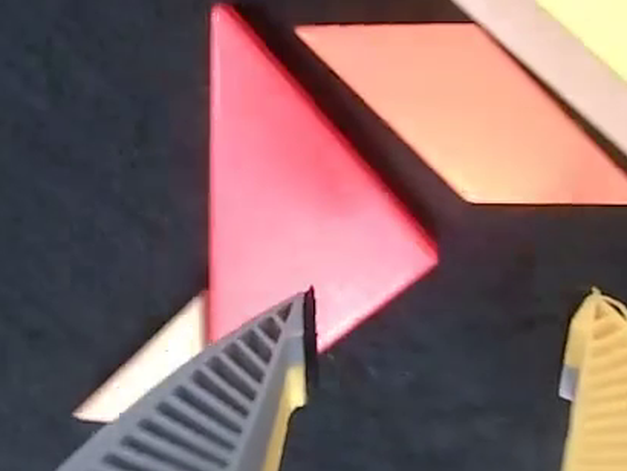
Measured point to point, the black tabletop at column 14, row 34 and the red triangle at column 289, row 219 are 7 centimetres apart.
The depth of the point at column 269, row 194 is 15 centimetres.
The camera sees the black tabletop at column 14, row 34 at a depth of 15 centimetres.
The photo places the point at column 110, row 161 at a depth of 16 centimetres.
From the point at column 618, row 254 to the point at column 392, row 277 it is 5 centimetres.
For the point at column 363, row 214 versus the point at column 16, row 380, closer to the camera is the point at column 363, row 214.
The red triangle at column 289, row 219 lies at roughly 16 centimetres from the camera.
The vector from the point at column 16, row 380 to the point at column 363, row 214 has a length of 10 centimetres.
